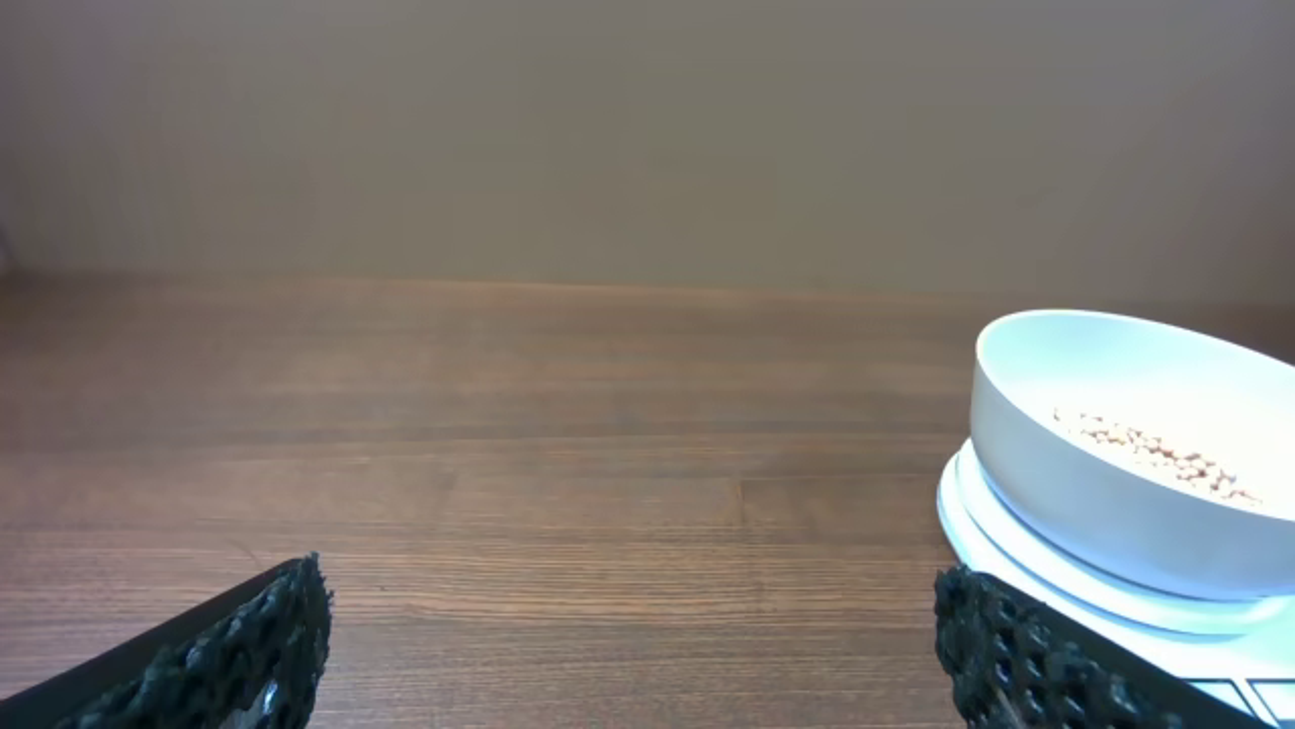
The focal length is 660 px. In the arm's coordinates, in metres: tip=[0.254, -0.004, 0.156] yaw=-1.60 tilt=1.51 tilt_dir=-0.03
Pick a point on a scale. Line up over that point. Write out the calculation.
Scale: pixel (1217, 640)
Where the gripper would land: below the picture
Error right in the picture ≈ 0.241 m
Error up in the picture ≈ 0.114 m
Picture right, in the arm's axes = (cos(yaw), sin(yaw)) = (cos(-1.60), sin(-1.60)) = (-0.029, -1.000)
Picture up, in the arm's axes = (-sin(yaw), cos(yaw)) = (1.000, -0.029)
Move = error right × picture right + error up × picture up = 0.241 × (-0.029, -1.000) + 0.114 × (1.000, -0.029) = (0.107, -0.244) m
New position = tip + move = (0.254, -0.004) + (0.107, -0.244) = (0.361, -0.248) m
Distance to move = √(0.107² + (-0.244)²) = 0.266 m
Already lined up (within 0.02 m)? 0.266 ≥ 0.02, so no
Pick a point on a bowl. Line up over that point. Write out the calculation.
Bowl: pixel (1144, 373)
Where the gripper would land: below the picture
Error right in the picture ≈ 0.274 m
Error up in the picture ≈ 0.244 m
Picture right, in the arm's axes = (cos(yaw), sin(yaw)) = (cos(-1.60), sin(-1.60)) = (-0.029, -1.000)
Picture up, in the arm's axes = (-sin(yaw), cos(yaw)) = (1.000, -0.029)
Move = error right × picture right + error up × picture up = 0.274 × (-0.029, -1.000) + 0.244 × (1.000, -0.029) = (0.236, -0.281) m
New position = tip + move = (0.254, -0.004) + (0.236, -0.281) = (0.490, -0.285) m
Distance to move = √(0.236² + (-0.281)²) = 0.367 m
Already lined up (within 0.02 m)? 0.367 ≥ 0.02, so no
